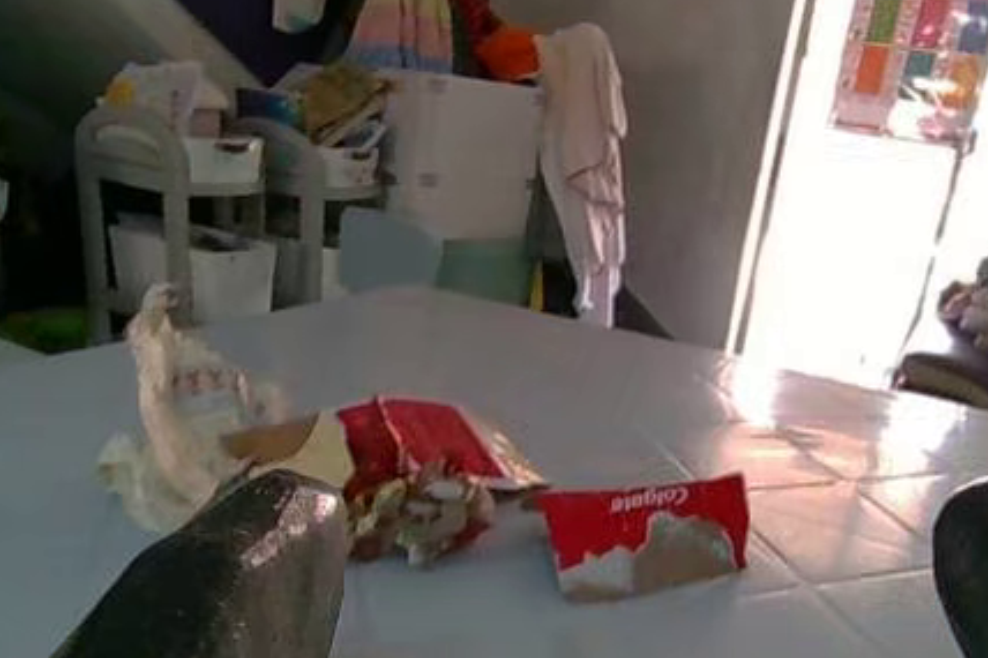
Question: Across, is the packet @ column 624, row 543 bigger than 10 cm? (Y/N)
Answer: N

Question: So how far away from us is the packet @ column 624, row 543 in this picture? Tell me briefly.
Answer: 43.6 cm.

